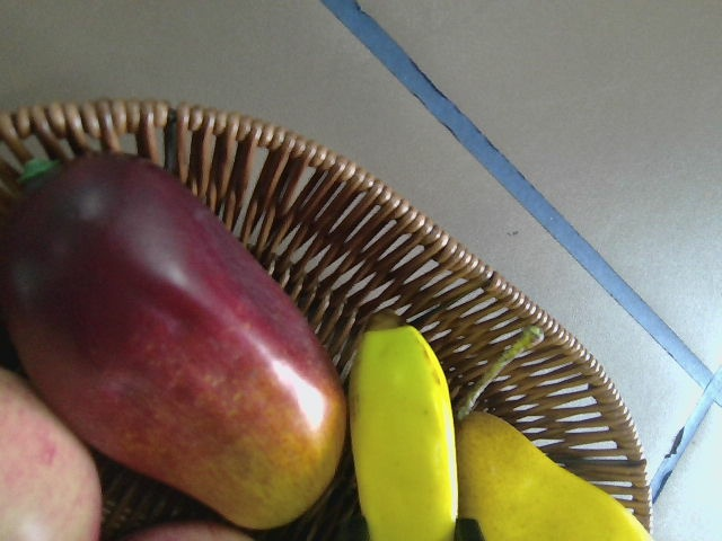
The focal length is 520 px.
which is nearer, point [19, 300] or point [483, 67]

point [19, 300]

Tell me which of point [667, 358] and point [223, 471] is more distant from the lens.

point [667, 358]

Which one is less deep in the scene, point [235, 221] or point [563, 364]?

point [235, 221]

